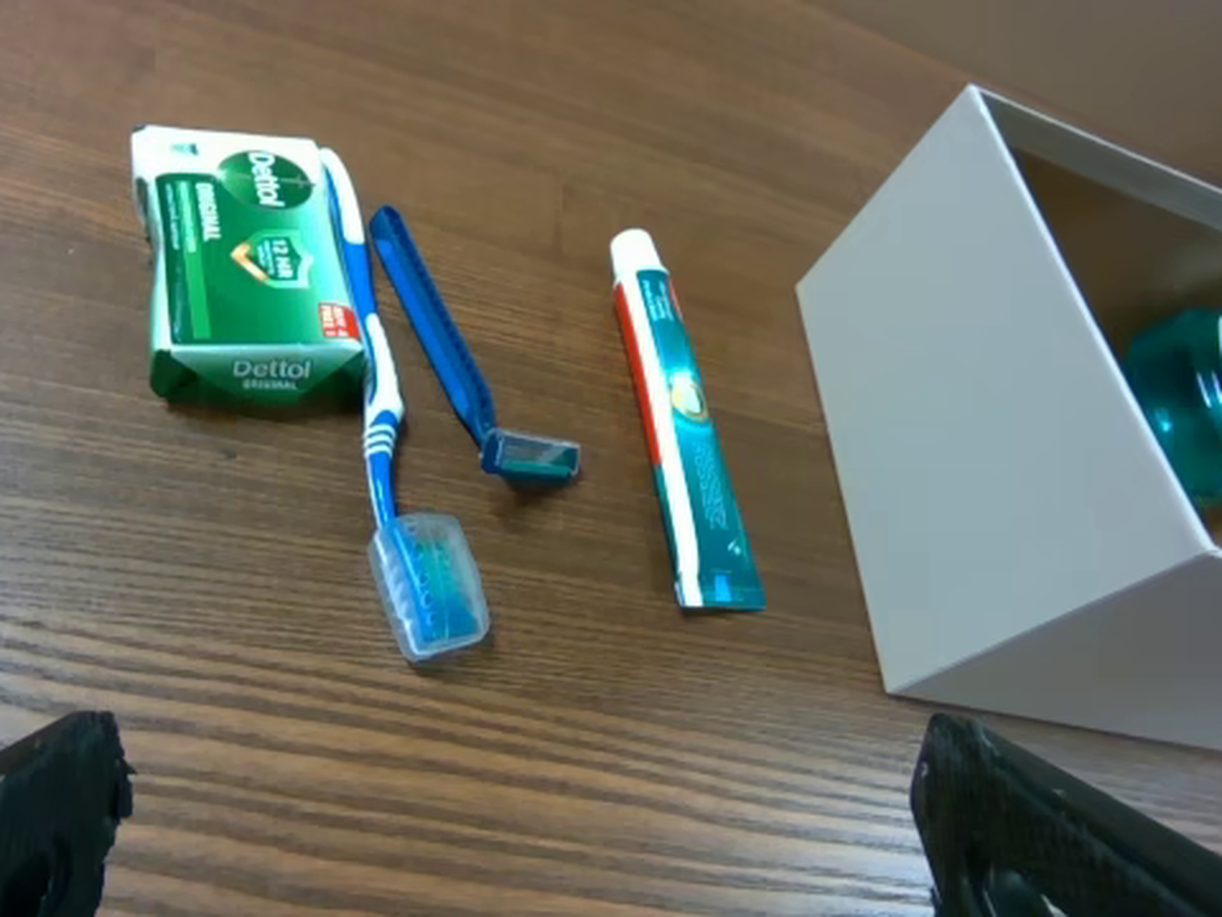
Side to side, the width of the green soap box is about 2 in.
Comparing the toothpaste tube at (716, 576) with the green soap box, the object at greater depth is the toothpaste tube.
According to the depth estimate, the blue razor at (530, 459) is 10 in from the camera.
